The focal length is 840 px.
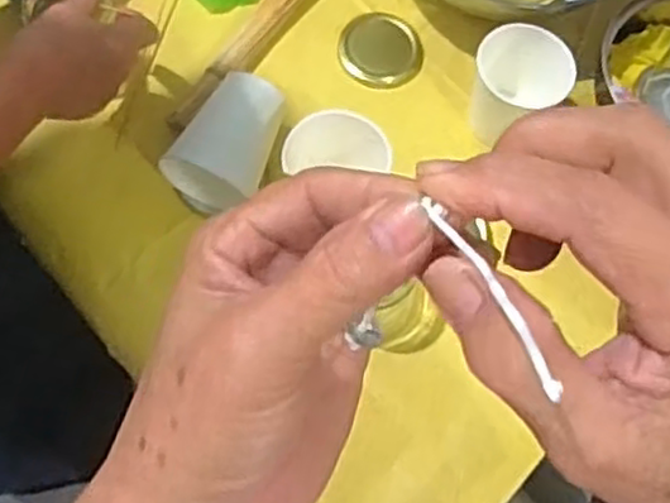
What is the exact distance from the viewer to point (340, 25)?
686 mm

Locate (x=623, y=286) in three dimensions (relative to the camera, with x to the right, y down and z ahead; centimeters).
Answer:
(6.8, 0.7, 20.0)

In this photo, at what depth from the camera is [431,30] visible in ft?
2.29

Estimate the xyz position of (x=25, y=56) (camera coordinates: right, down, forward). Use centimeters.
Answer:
(-19.1, -12.1, 50.5)

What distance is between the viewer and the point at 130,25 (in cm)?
56.1

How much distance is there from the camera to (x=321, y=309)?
0.724 ft

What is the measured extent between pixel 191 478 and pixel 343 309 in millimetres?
61

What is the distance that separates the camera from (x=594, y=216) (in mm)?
198

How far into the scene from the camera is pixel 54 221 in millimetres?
661

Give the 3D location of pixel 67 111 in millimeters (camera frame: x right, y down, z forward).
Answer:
(-176, -94, 546)

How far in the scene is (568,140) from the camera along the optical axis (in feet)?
0.70

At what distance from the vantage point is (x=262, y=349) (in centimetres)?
22.1

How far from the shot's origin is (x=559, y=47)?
597 mm

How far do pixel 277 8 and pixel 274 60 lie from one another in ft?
0.15
